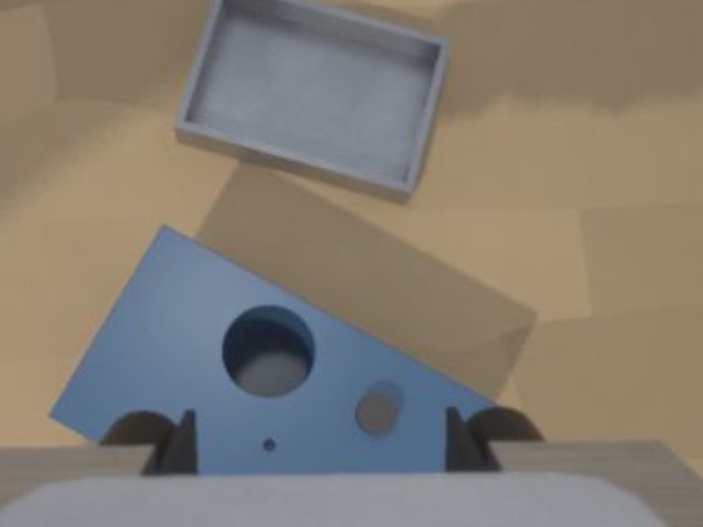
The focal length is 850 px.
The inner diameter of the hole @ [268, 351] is 31 mm.
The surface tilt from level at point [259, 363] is 0 degrees.
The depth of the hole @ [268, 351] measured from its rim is 57 mm.
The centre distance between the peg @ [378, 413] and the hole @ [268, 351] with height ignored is 40 mm.
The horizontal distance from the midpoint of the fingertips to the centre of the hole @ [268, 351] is 36 mm.
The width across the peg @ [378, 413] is 13 mm.
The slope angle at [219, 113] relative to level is 0 degrees.
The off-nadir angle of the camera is 14 degrees.
